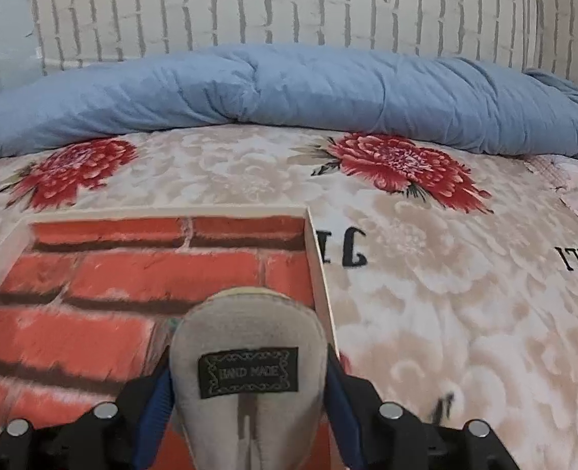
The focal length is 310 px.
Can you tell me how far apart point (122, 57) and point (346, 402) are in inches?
44.93

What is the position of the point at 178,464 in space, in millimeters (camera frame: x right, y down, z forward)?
(-61, 134, 140)

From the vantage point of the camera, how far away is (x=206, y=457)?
0.078 meters

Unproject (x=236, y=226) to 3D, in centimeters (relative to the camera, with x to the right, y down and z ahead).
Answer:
(-5.2, -0.8, 31.1)

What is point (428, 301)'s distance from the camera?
25.9 centimetres

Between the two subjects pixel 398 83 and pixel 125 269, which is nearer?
pixel 125 269

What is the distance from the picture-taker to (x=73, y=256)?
273 millimetres

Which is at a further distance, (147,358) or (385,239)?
(385,239)

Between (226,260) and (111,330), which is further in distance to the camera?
(226,260)

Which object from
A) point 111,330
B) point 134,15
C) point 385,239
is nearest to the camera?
point 111,330

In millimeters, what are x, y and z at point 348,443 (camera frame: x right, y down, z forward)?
(17, 53, 68)

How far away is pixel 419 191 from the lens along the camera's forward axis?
1.342ft

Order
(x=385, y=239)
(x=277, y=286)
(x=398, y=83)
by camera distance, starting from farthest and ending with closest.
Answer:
(x=398, y=83) > (x=385, y=239) > (x=277, y=286)

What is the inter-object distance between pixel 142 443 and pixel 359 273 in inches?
9.81

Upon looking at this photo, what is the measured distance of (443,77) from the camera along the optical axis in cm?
58.5

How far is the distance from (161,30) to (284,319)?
1058 millimetres

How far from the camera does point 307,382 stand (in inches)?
3.63

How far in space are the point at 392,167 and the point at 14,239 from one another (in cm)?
53.1

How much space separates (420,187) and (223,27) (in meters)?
0.796

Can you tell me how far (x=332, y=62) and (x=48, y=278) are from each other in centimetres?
64.4

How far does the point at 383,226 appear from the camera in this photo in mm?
341

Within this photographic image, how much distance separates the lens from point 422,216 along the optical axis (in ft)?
1.158

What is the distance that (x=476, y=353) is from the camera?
0.214 meters
